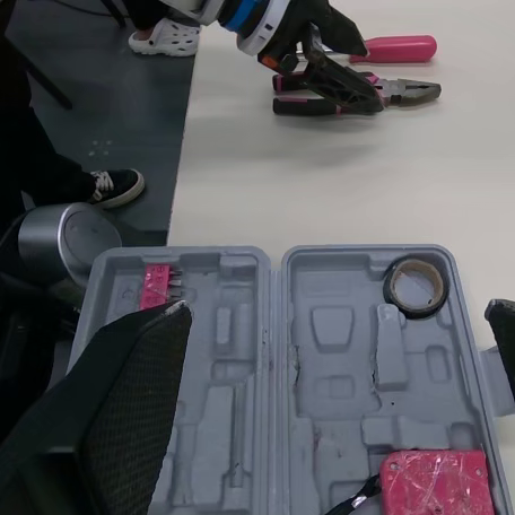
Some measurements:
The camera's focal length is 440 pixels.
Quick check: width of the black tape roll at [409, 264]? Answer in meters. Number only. 0.043
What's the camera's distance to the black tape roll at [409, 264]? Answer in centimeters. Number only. 30.9
